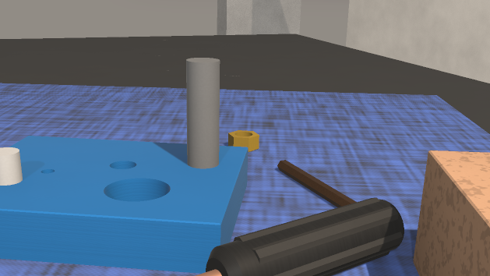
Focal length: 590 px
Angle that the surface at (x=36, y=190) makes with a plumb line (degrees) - 90°
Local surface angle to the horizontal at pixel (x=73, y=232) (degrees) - 90°
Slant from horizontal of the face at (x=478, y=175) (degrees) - 0°
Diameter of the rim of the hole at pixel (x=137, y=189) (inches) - 1 inch
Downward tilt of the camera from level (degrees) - 16°
